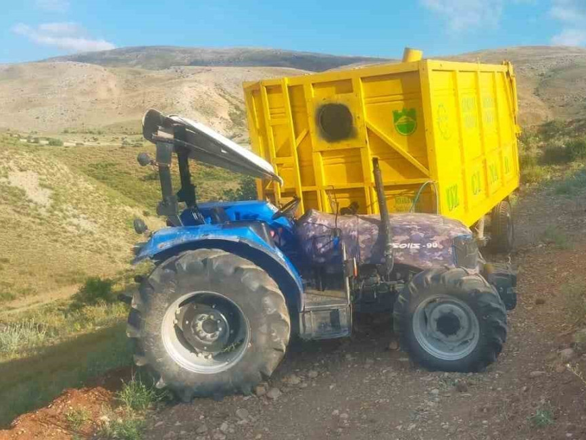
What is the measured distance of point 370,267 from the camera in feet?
17.6

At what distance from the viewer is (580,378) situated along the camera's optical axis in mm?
3835

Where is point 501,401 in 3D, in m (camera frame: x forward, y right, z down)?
(4.19, 1.37, 1.20)

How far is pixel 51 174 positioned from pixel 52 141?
16330mm

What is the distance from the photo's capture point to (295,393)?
194 inches

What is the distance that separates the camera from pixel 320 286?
5414mm

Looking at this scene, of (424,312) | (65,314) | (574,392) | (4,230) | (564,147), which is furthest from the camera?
(4,230)

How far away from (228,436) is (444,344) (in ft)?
5.78

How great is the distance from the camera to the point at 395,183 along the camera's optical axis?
6.30m

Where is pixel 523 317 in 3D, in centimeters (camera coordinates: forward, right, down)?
(610, 221, 94)

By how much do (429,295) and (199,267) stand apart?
5.67ft

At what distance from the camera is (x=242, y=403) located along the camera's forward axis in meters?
4.79

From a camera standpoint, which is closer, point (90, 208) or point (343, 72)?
point (343, 72)

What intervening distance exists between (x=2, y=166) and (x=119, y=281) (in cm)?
1918

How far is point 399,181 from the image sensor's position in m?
6.30

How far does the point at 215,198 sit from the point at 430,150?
93.0 feet

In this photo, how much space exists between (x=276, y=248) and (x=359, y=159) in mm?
1745

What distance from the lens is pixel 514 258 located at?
9.18 meters

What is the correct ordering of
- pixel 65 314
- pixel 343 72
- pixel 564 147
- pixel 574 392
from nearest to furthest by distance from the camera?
1. pixel 574 392
2. pixel 343 72
3. pixel 65 314
4. pixel 564 147

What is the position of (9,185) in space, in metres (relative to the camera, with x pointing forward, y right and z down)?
(34.63, -15.45, -1.86)

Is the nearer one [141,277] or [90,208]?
[141,277]

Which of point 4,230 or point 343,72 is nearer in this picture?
point 343,72

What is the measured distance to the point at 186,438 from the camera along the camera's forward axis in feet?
14.5
